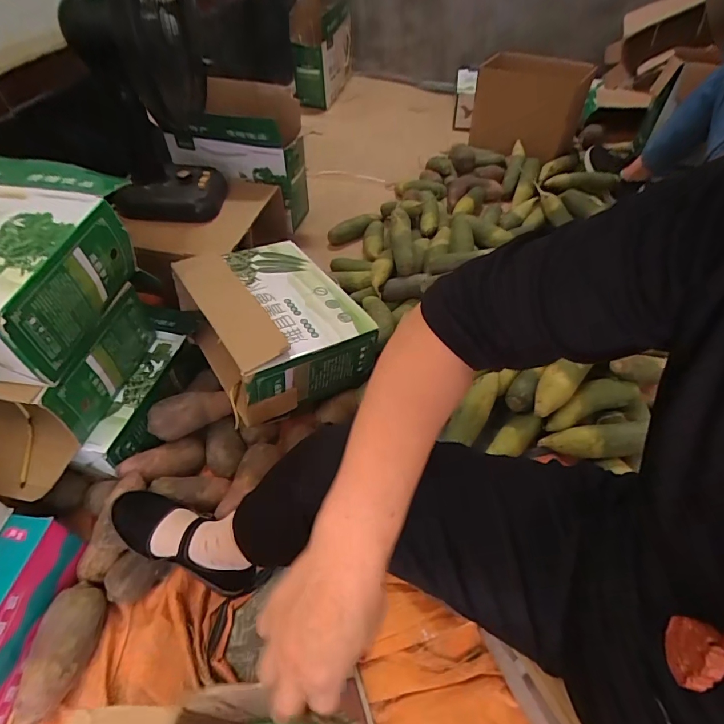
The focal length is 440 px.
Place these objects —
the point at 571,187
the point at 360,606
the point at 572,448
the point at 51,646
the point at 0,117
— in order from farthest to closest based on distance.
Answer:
the point at 571,187
the point at 0,117
the point at 572,448
the point at 51,646
the point at 360,606

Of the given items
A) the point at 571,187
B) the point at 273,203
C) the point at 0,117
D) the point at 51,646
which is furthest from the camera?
the point at 571,187

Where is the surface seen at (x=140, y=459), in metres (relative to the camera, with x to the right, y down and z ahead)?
(-0.382, 0.168, 0.759)

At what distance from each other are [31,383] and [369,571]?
58.4cm

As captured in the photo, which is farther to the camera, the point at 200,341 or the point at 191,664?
the point at 200,341

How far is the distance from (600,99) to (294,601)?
211.7cm

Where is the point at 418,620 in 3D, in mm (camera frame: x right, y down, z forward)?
(85, 384, 655)

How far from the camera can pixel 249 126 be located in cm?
111.8

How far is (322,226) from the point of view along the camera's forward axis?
56.73 inches

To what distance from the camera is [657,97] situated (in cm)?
134.6

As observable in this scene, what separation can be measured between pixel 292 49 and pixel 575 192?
1.32 m

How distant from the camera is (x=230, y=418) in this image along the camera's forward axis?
0.85 metres

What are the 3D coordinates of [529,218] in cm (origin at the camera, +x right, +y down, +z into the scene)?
(50.2, -42.8, 131.8)

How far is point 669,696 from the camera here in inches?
11.15

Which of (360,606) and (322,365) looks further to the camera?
(322,365)

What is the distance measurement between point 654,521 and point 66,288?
72.3cm

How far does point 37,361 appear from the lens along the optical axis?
0.59m

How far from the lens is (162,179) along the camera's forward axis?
1210 millimetres

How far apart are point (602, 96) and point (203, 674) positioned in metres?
2.21

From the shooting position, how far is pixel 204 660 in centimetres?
63.3

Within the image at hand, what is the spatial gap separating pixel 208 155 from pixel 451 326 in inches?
46.68

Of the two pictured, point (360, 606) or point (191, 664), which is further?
point (191, 664)

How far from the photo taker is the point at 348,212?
5.039 feet
